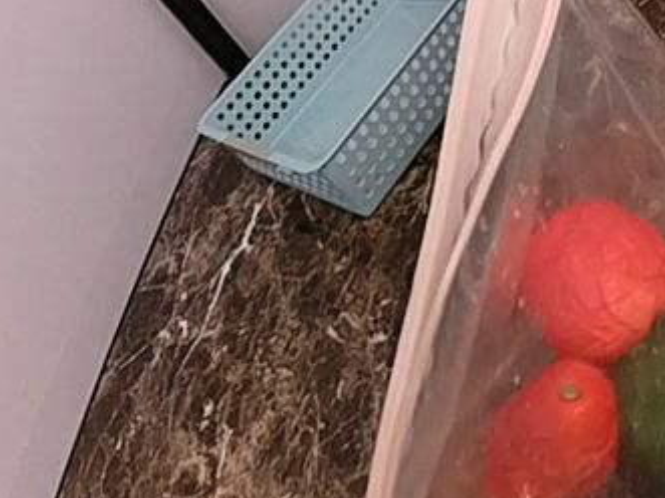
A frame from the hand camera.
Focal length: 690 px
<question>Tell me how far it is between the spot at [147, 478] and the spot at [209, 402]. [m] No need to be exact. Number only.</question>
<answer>0.09</answer>
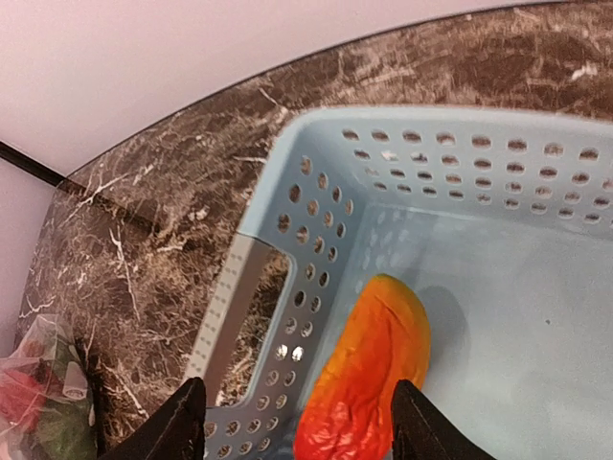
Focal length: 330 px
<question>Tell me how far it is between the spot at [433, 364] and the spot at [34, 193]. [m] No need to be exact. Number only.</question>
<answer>0.95</answer>
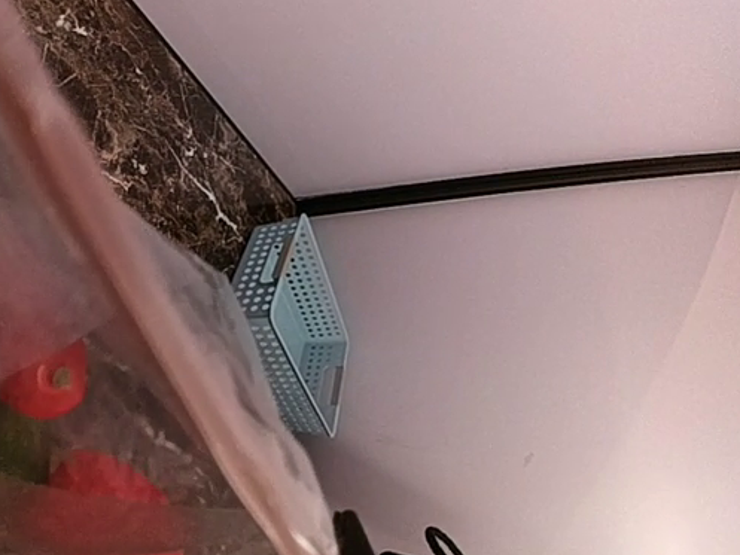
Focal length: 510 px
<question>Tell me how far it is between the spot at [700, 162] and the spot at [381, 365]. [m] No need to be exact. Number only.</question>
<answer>0.75</answer>
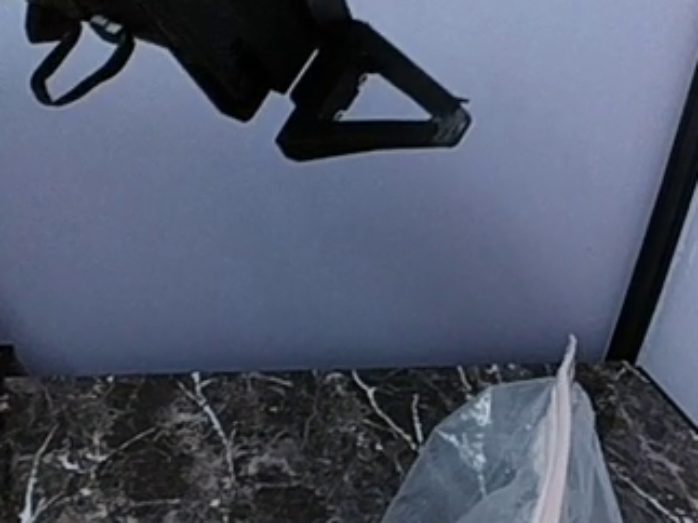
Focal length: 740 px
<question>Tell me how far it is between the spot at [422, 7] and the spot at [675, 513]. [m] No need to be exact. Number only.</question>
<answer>0.52</answer>
